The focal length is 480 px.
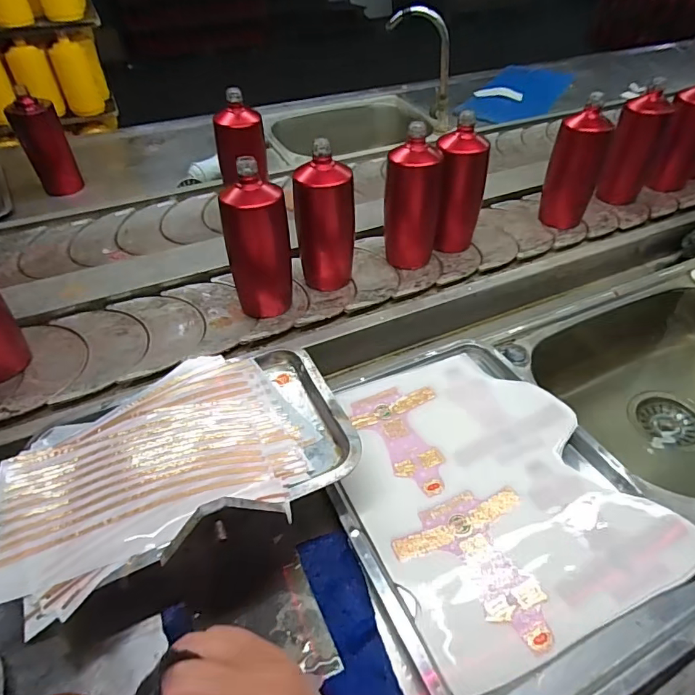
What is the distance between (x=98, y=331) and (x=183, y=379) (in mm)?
199

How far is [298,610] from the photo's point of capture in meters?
0.401

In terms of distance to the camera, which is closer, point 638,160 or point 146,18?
point 638,160

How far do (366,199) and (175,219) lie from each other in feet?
1.220

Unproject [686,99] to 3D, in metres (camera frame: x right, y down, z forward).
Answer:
(0.622, -0.456, 0.868)

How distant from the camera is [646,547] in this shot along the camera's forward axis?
0.429 m

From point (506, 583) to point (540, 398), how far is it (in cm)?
22.6

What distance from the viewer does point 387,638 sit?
1.304ft

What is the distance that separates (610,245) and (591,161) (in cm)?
13.9

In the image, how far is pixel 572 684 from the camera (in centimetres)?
36.3

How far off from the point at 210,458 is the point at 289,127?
1.178 metres

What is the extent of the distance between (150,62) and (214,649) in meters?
2.187

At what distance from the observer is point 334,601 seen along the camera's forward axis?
0.407 m

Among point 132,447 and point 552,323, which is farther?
point 552,323

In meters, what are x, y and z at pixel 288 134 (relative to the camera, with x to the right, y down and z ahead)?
(-0.171, -0.621, 1.394)

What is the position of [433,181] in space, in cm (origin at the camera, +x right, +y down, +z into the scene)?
(12.3, -23.7, 68.0)

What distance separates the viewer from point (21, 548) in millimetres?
407

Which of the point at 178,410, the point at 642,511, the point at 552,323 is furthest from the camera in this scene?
the point at 552,323

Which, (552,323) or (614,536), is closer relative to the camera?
(614,536)

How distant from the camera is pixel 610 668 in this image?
0.367 meters

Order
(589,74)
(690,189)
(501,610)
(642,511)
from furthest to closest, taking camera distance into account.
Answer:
1. (589,74)
2. (690,189)
3. (642,511)
4. (501,610)

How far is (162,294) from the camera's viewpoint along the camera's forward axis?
0.722 m

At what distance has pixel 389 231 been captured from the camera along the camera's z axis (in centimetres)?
74.4
